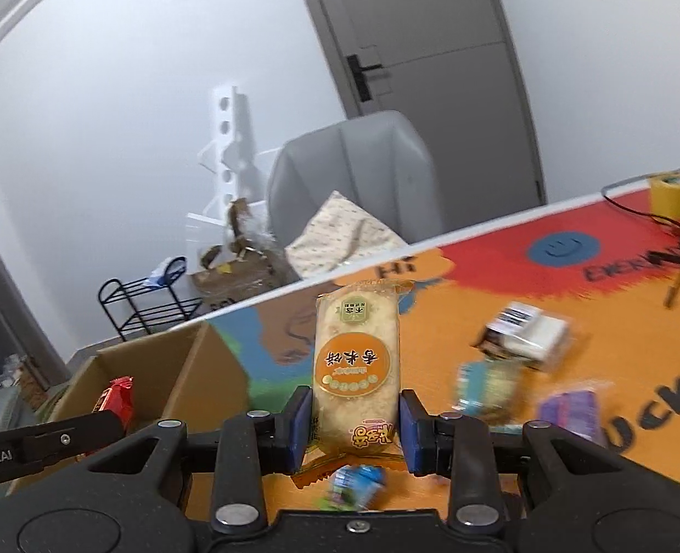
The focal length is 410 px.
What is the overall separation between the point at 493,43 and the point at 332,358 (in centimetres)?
201.7

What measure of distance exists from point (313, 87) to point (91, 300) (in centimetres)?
192.3

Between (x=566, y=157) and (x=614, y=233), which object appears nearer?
(x=614, y=233)

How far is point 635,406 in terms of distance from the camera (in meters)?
0.228

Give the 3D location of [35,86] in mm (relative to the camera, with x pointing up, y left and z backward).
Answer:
(1150, 1812, -1743)

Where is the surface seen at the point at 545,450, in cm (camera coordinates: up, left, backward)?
(-3.7, -4.4, -7.4)

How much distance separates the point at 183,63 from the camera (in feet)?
5.712

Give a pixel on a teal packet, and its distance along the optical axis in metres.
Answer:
(489, 386), 0.280 metres

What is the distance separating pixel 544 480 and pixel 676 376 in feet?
0.899

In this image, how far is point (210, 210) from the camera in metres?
1.932

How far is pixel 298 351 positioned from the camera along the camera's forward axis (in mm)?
454

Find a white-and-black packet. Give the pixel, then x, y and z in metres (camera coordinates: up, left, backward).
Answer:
[525, 334], at (-0.046, -0.152, -0.311)

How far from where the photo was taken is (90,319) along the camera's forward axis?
2.436 m

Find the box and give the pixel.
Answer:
(182, 370)

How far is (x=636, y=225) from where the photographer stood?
0.428 meters

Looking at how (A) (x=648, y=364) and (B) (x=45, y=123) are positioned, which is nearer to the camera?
(A) (x=648, y=364)

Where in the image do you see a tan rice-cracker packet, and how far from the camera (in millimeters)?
(356, 364), 137 millimeters

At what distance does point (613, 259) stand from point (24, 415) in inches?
74.07

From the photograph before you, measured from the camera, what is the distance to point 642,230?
414 mm

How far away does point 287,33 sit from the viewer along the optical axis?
1.677m

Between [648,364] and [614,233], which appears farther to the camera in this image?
[614,233]
